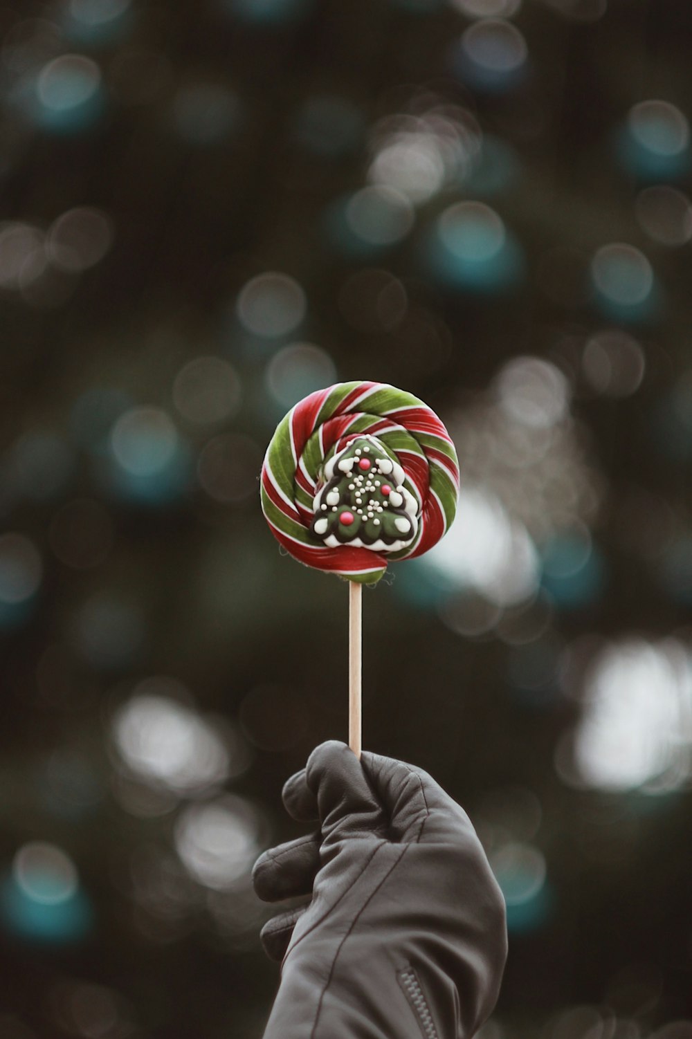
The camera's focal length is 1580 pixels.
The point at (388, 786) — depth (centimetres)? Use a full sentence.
The image puts the point at (388, 786) at a depth of 57.3 cm.
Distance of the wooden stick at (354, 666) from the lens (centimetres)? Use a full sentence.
The distance from the camera to the wooden stick at (354, 666) is 56.2 cm.
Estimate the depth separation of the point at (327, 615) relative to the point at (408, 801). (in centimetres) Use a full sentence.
Relative to the point at (408, 801), the point at (327, 615) is further back by 29.4 cm.
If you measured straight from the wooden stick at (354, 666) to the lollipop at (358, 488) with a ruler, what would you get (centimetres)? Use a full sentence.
The vector from the wooden stick at (354, 666) to the lollipop at (358, 488) has a length of 6.7 cm.
